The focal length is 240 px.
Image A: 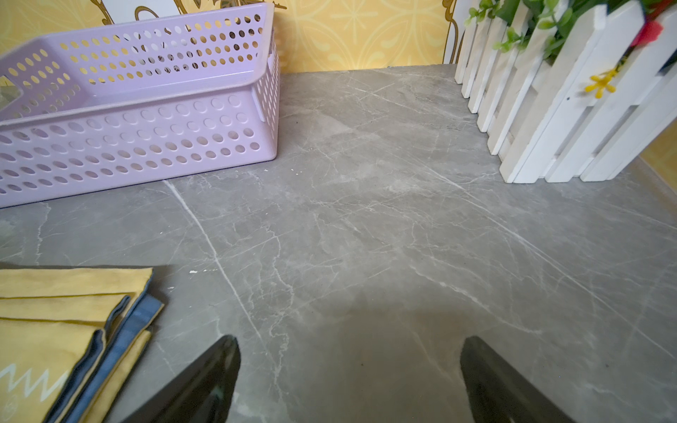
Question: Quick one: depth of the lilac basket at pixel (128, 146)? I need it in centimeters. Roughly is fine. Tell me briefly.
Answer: The lilac basket at pixel (128, 146) sits about 22 cm away.

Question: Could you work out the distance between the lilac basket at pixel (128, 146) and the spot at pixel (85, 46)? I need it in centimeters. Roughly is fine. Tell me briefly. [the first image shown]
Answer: I'd say 28 cm.

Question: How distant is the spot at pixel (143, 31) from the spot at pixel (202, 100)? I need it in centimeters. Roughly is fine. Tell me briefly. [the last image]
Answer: roughly 28 cm

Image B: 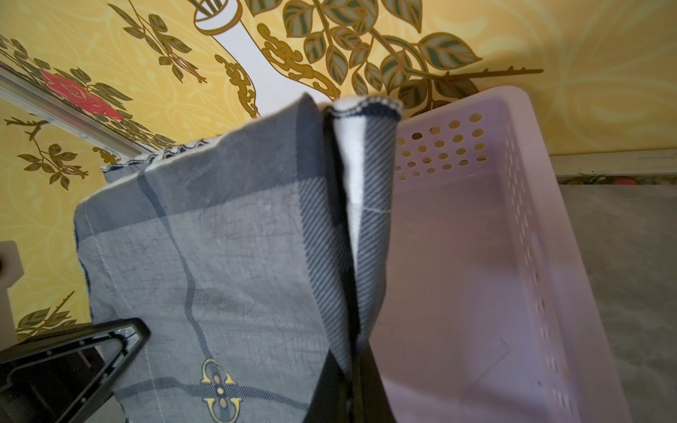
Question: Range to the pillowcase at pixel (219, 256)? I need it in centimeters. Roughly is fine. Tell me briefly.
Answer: Maybe 11 cm.

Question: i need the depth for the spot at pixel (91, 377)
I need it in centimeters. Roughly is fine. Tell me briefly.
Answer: Approximately 18 cm.

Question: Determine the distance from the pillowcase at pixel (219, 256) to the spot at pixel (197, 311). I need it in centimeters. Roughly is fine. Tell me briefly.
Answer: Just about 7 cm.

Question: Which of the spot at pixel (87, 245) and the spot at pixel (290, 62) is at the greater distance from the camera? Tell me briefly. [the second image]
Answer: Probably the spot at pixel (290, 62).

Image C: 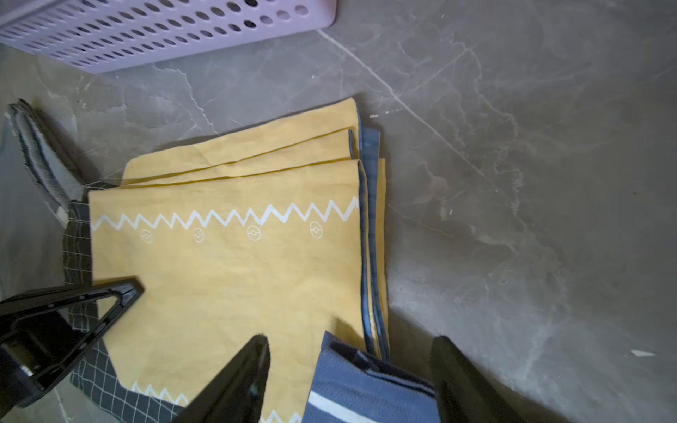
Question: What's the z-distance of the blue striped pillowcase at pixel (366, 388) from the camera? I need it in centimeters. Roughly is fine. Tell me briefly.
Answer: Approximately 14 cm.

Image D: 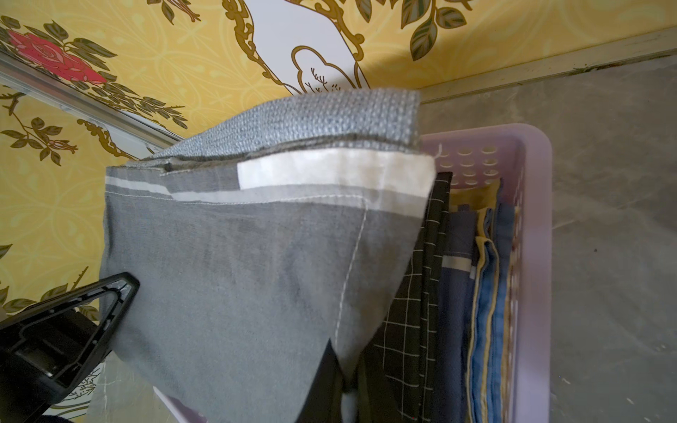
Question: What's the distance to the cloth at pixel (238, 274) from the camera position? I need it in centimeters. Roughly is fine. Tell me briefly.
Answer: 13 cm, roughly.

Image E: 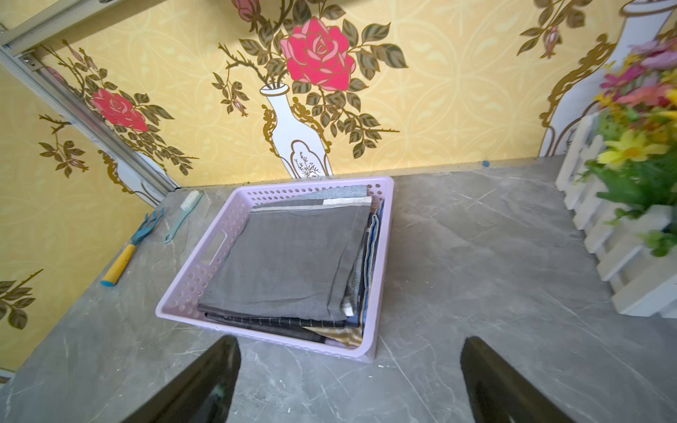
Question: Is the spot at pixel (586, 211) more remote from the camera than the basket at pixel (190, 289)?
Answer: no

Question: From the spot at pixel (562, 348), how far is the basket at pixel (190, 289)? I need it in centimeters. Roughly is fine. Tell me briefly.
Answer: Roughly 53 cm.

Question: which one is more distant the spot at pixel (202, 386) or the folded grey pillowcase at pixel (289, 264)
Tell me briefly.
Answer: The folded grey pillowcase at pixel (289, 264) is farther.

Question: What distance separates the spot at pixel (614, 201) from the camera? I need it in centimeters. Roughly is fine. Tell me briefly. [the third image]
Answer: The depth is 12 cm.

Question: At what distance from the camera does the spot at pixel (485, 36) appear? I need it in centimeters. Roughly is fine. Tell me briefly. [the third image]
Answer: Around 15 cm.

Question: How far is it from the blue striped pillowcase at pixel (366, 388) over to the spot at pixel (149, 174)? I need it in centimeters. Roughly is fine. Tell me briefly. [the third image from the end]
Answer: They're about 24 cm apart.

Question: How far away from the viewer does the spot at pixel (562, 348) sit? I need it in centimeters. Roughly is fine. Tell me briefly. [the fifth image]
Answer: It's about 27 cm away.

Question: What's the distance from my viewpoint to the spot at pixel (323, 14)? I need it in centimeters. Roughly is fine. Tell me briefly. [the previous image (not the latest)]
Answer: Roughly 24 cm from the viewpoint.

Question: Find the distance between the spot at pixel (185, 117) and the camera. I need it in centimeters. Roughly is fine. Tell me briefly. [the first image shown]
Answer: 21 cm from the camera.

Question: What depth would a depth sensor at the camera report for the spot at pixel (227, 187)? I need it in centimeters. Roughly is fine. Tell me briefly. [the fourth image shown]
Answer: 12 cm, roughly.

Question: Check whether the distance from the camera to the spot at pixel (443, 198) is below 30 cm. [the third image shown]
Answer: yes

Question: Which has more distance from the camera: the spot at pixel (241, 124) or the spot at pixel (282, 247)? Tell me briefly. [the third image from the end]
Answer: The spot at pixel (241, 124) is the farther one.

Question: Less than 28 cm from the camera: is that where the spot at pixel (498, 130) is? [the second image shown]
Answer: yes

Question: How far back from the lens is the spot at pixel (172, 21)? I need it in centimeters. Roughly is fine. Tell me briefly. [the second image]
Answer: Estimated at 23 cm.

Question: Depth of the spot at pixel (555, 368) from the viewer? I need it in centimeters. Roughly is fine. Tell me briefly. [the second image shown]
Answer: 13 cm from the camera.

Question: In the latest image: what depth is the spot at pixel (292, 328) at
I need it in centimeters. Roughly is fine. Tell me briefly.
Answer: I'd say 36 cm.

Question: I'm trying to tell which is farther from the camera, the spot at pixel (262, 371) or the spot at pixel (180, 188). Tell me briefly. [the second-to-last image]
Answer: The more distant is the spot at pixel (180, 188).

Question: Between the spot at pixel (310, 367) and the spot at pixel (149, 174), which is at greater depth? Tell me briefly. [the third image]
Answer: The spot at pixel (149, 174) is deeper.

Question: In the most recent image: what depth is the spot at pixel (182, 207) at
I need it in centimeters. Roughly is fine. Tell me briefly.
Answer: Maybe 66 cm.

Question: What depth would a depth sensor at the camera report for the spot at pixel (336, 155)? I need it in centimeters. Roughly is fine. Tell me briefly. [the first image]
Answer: 27 cm, roughly.

